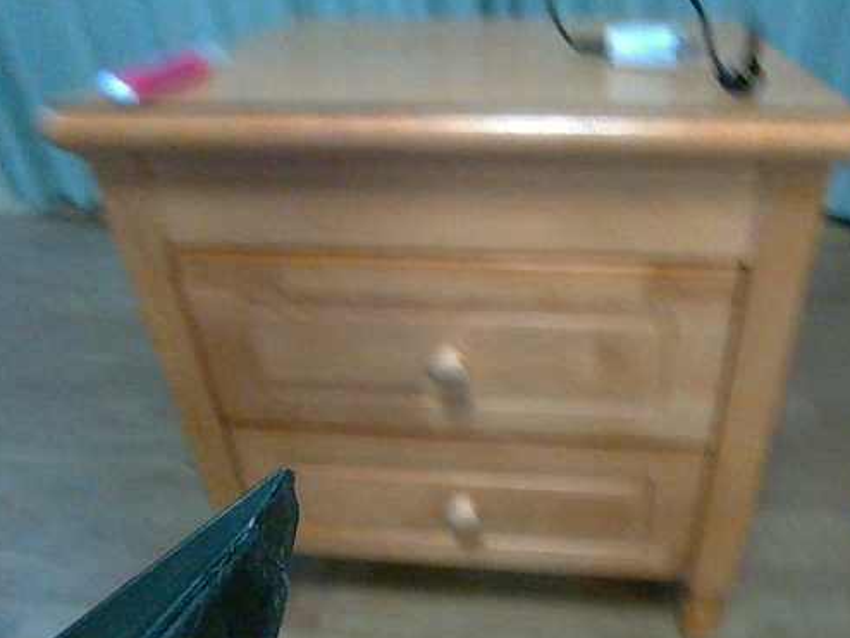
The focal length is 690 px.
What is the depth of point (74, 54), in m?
1.424
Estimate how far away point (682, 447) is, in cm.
51.1
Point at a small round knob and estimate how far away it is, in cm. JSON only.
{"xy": [460, 513], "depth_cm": 55.4}
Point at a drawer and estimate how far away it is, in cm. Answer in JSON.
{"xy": [601, 351], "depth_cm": 47.2}
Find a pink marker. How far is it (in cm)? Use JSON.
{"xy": [176, 71], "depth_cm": 45.5}
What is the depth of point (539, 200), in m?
0.417
